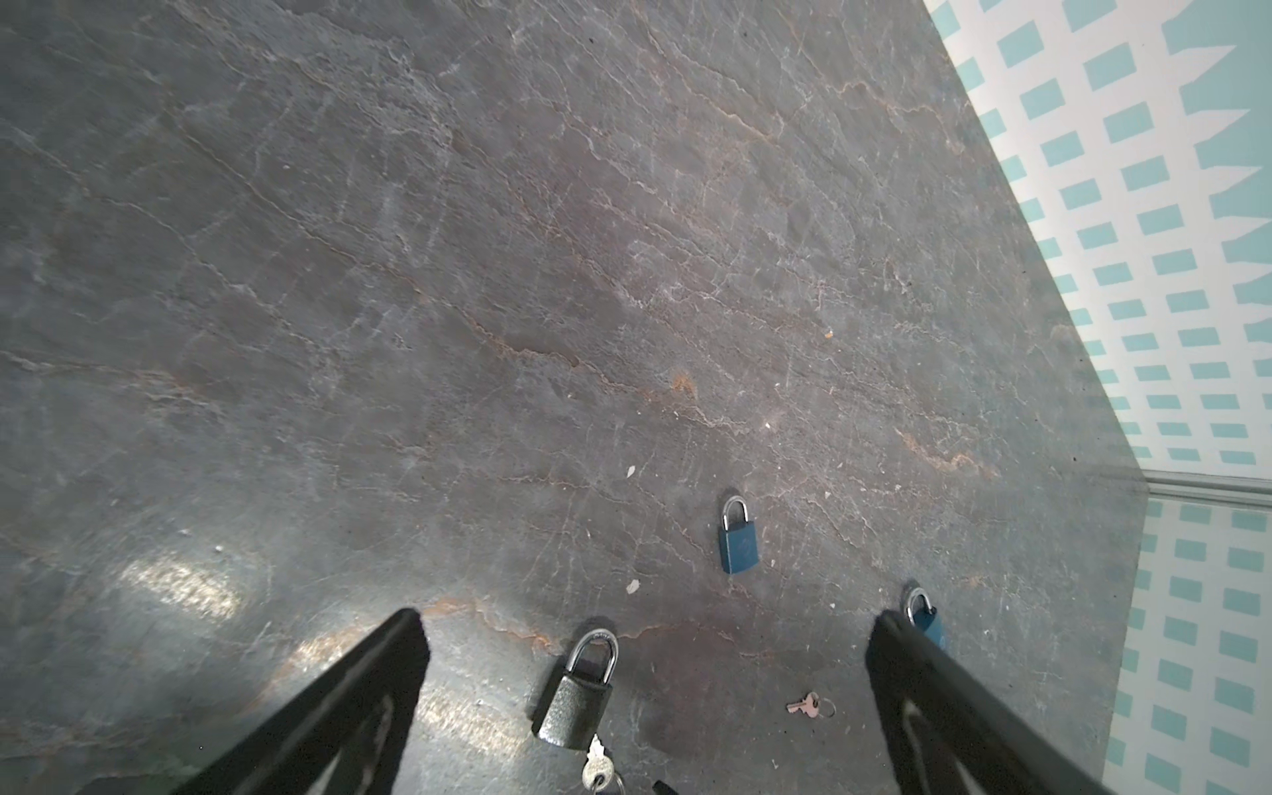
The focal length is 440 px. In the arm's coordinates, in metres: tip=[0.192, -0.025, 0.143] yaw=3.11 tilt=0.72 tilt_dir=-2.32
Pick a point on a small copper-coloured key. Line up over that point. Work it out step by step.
Small copper-coloured key: pixel (806, 707)
Going straight down, the gripper lands at: (496, 513)
Gap right in the picture ≈ 0.210 m
Gap up in the picture ≈ -0.148 m
Picture right, in the arm's axes = (cos(yaw), sin(yaw)) = (cos(3.11), sin(3.11)) = (-1.000, 0.032)
Picture up, in the arm's axes = (-sin(yaw), cos(yaw)) = (-0.032, -1.000)
Move = gap right × picture right + gap up × picture up = 0.210 × (-1.000, 0.032) + (-0.148) × (-0.032, -1.000) = (-0.205, 0.155) m
Target = tip + move = (0.192, -0.025) + (-0.205, 0.155) = (-0.013, 0.130) m
Distance to move = √((-0.205)² + 0.155²) = 0.257 m
Lined up to begin with (within 0.02 m)? 0.257 ≥ 0.02, so no
